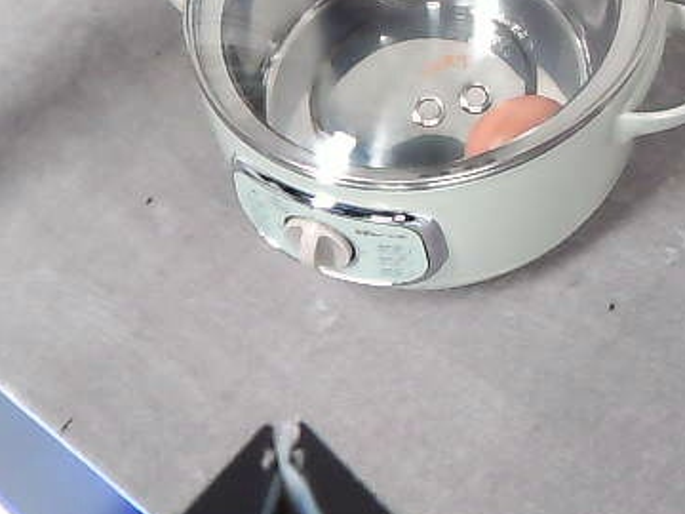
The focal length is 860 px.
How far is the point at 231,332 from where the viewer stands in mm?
522

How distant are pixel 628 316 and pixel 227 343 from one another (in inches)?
9.15

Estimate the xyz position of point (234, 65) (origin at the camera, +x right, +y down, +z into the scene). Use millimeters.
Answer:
(-59, -105, 473)

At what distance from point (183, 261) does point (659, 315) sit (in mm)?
285

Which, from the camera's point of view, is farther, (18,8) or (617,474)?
(18,8)

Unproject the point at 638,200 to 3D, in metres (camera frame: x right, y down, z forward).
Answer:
(0.174, -0.033, 0.523)

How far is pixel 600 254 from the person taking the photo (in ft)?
1.681

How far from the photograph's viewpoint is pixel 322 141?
0.536 meters

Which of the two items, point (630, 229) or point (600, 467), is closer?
point (600, 467)

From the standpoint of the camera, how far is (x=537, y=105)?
0.448 metres

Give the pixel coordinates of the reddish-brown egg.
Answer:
(512, 120)

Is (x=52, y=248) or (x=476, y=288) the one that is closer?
(x=476, y=288)

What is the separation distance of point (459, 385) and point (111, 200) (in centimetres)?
26.3

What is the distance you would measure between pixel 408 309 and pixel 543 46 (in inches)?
6.77

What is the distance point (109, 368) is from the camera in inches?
20.53

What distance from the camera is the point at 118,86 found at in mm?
613

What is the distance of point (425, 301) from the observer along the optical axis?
514 millimetres

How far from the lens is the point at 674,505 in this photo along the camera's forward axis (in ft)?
1.471

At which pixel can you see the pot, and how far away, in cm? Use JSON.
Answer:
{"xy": [423, 217], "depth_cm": 41.0}
